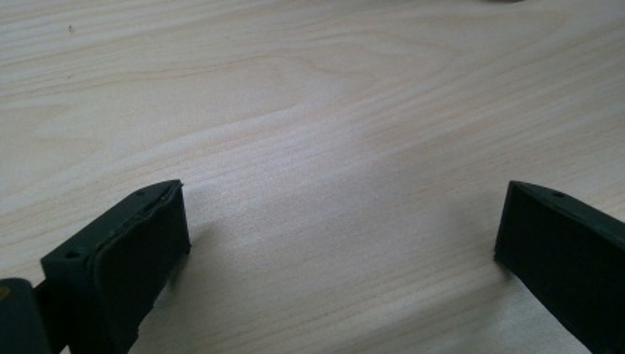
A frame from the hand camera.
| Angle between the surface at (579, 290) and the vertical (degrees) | 7 |
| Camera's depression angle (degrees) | 66 |
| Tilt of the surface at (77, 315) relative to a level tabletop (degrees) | 40 |
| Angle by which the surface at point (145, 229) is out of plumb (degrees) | 8 |
